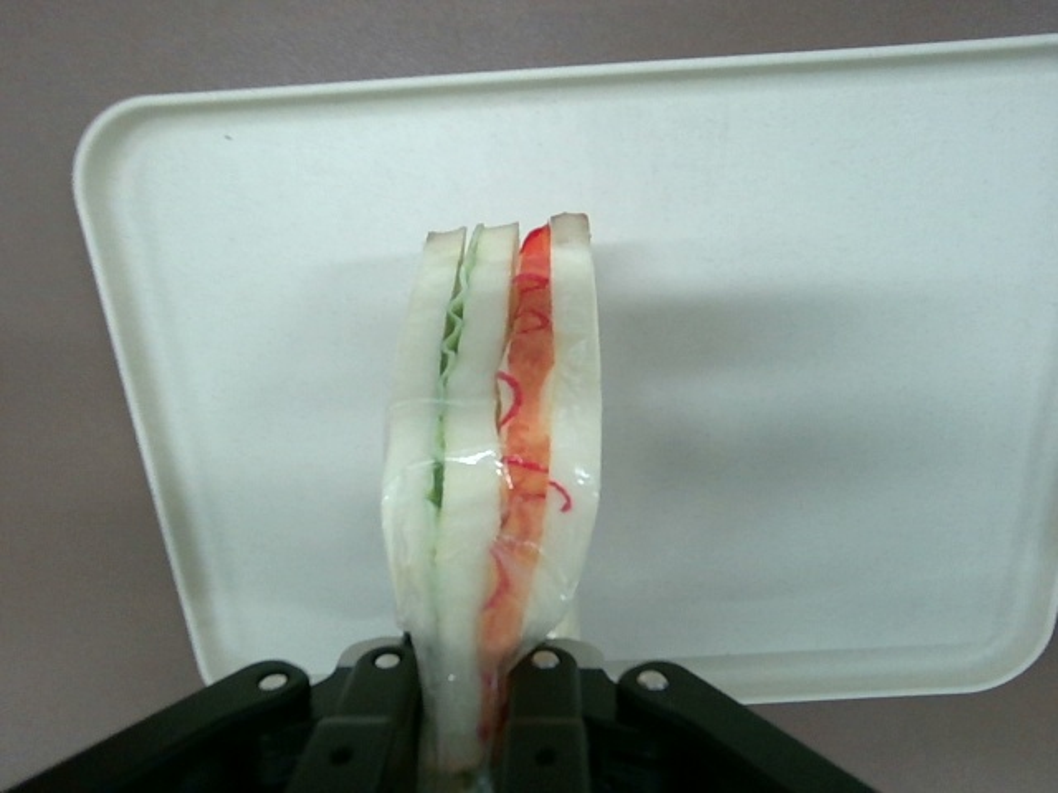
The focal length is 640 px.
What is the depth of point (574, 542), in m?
0.136
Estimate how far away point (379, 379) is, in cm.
25.7
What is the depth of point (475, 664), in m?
0.124
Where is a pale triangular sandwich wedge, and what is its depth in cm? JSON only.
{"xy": [496, 496], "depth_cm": 13.5}
